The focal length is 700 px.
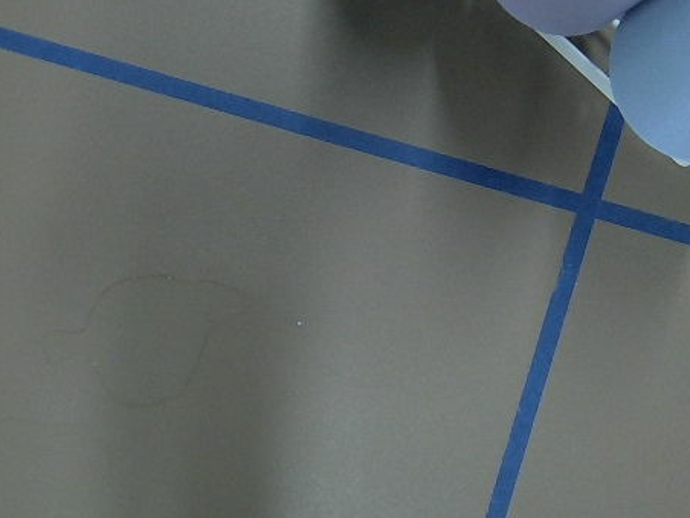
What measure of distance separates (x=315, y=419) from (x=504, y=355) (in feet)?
0.330

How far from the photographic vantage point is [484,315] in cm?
35.4

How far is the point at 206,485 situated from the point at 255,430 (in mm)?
38

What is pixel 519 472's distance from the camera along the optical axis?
356mm

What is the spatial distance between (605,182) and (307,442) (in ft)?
0.647

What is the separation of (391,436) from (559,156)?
0.163 m

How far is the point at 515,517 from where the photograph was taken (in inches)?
14.04

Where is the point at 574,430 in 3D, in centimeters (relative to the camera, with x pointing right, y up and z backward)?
(11.6, -8.7, -35.6)

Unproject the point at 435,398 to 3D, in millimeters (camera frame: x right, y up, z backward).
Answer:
(46, -70, -355)

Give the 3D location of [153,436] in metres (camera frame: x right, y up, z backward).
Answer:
(-0.097, -0.089, -0.352)

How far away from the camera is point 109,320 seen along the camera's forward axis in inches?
13.78

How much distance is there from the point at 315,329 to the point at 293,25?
150mm

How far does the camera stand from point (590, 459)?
0.356 metres

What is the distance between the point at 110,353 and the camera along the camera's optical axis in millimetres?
350

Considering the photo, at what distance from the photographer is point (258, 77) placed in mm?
347

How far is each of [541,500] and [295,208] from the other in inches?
7.60

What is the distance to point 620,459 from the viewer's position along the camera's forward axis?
35.7cm

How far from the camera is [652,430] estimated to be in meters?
0.357
